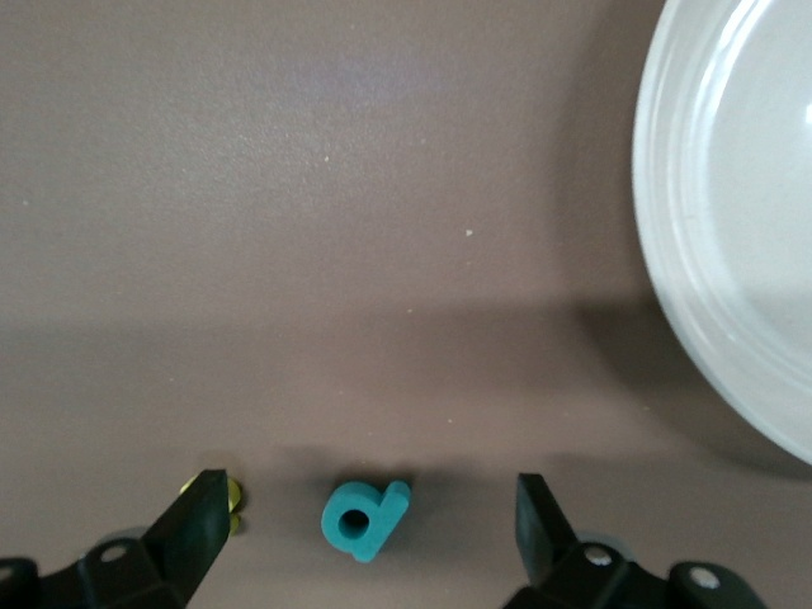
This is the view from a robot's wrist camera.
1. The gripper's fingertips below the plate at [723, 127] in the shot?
Yes
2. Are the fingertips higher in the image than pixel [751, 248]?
No
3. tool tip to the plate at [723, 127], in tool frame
Right by 0.103m, up by 0.114m, back by 0.009m
